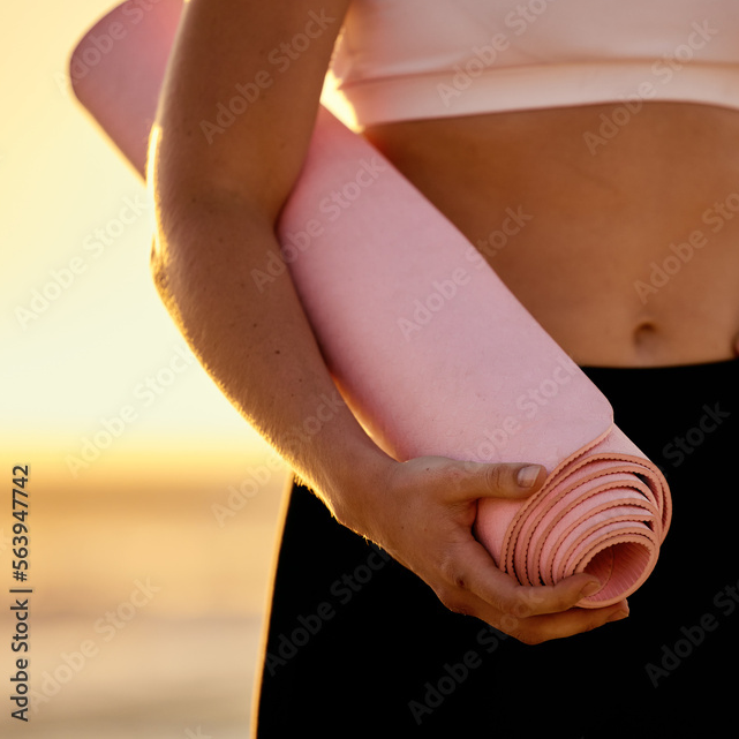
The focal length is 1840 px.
What is the depth value of the pink yoga mat near <421, 332> in millimeters? A rough figure will do. Reply in plain English. Looks like 1094 millimetres.
